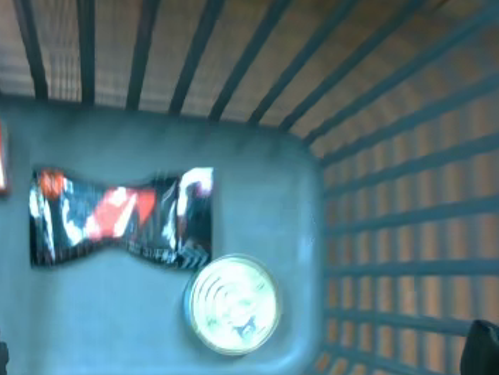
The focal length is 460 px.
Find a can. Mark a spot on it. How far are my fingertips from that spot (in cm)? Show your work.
Where the fingertips would meet: pixel (229, 347), depth ≈ 9.5 cm
Can: pixel (231, 299), depth ≈ 37.4 cm
Forward = object depth − fingertip depth = 37.4 − 9.5 = 27.9 cm
Right of the fingertips ≈ -0.1 cm
Down from the fingertips ≈ 5.9 cm
Distance = √(forward² + right² + down²) = √(27.9² + (-0.1)² + 5.9²) = 28.5 cm
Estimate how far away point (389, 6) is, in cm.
26.8
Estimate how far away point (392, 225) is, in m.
0.329
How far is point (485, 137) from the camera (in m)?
0.252
